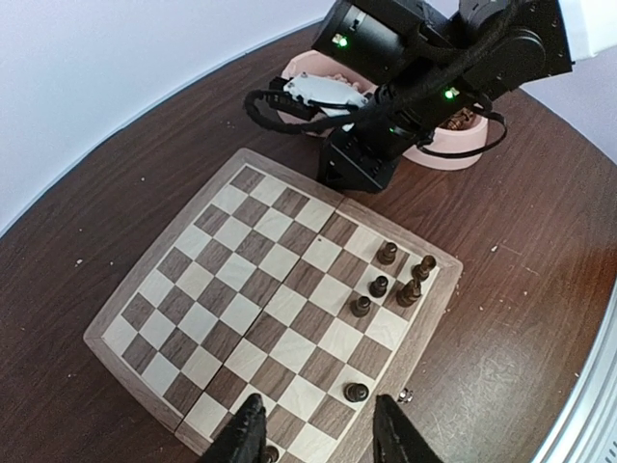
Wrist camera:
Measure how far the dark pawn at (357, 393) is from the gripper's fingertips. (Unit: m)
=> About 0.170 m
If you want to line up with the board at (232, 309), is it a left or a right move?
=> Left
Is the board at (232, 309) still farther away than 0.08 m along the line the tool tip is pointing?
=> Yes
